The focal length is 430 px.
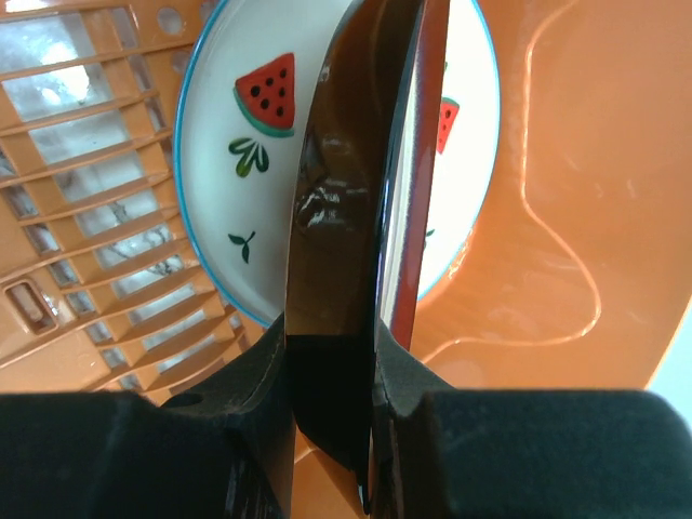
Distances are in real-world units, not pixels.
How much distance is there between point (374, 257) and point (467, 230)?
0.220m

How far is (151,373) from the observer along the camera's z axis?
20.8 centimetres

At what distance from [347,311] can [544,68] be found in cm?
22.0

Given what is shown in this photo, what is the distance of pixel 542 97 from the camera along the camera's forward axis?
253 mm

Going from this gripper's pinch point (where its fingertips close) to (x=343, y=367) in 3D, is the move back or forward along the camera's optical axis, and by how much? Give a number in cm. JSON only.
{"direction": "back", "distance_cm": 4.4}

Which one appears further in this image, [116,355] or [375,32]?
[116,355]

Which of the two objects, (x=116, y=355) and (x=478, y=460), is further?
(x=116, y=355)

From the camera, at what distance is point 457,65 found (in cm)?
24.0

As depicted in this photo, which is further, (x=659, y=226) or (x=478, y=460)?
(x=659, y=226)

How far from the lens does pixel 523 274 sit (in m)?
0.306

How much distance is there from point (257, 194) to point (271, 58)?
58 millimetres

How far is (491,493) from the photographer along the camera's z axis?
0.029 meters

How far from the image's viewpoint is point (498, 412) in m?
0.033

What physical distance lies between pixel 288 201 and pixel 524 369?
19.2 centimetres

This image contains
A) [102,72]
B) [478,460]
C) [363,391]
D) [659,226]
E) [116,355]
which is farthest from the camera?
[659,226]

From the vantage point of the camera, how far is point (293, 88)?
188 mm

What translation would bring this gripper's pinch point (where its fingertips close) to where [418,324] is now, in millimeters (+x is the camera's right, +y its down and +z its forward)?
(58, 27, 166)

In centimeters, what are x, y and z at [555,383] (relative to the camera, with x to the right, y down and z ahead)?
(13.1, 7.7, 26.8)

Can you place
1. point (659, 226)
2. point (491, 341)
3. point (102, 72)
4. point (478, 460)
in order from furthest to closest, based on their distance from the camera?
1. point (491, 341)
2. point (659, 226)
3. point (102, 72)
4. point (478, 460)

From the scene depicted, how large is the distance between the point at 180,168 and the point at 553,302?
0.248 meters

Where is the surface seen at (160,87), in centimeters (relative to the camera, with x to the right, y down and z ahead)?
(-7.7, -7.2, 17.3)

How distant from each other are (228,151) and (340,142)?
97 mm

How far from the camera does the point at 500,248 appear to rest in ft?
1.042

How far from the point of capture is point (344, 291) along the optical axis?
10.2 centimetres

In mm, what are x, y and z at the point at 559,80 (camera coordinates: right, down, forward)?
(121, -104, 241)

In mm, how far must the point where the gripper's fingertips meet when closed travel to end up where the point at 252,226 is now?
75

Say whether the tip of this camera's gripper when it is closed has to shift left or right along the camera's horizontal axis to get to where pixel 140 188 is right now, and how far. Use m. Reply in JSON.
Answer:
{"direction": "left", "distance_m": 0.082}
